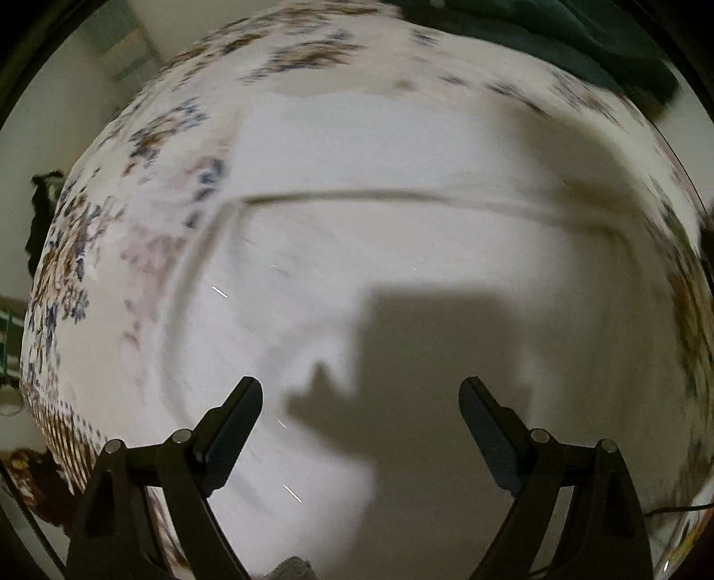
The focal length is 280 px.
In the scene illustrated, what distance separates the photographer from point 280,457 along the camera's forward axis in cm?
17.8

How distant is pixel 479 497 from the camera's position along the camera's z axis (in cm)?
15.7

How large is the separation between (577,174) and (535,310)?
0.739 feet

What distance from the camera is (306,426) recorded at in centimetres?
18.5

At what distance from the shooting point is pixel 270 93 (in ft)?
1.123

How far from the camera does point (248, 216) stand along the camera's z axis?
24.7cm

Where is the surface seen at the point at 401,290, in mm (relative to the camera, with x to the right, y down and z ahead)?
(30, -8, 215)

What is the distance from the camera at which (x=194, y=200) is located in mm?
264

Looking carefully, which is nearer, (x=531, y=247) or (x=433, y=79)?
(x=531, y=247)

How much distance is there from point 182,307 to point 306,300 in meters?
0.131

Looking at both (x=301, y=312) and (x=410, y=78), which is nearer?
(x=301, y=312)

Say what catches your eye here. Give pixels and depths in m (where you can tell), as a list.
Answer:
- floral bedspread [147, 147]
- dark green cloth [580, 40]
- white knitted garment [379, 249]: 0.227 m

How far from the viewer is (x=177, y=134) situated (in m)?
0.329

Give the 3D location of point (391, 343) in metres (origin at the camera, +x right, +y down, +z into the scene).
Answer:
(0.020, 0.032, 0.201)

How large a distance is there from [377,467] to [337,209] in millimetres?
220

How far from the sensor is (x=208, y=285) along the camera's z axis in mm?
227

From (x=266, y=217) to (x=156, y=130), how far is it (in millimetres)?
438
